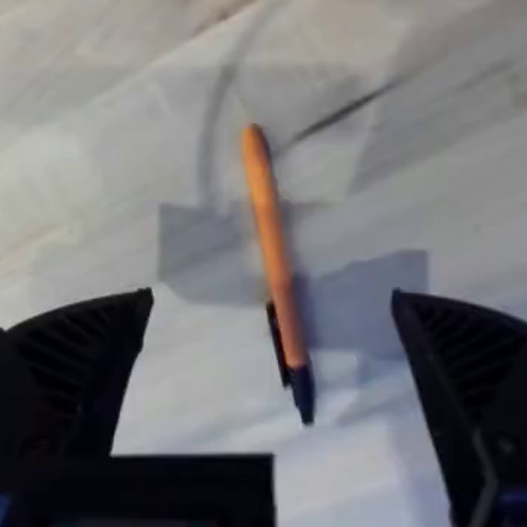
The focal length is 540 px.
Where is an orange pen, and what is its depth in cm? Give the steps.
Location: (262, 185)
Edge pixels: (249, 127), (305, 423)
Size in the image = √((305 - 249)² + (423 - 127)²) = 301 px
True size ≈ 14.7 cm
Depth = focal length · true size / size in the image = 540 · 14.7 / 301 = 26.4 cm
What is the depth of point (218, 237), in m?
0.26
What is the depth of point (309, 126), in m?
0.24
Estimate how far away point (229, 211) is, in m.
0.25
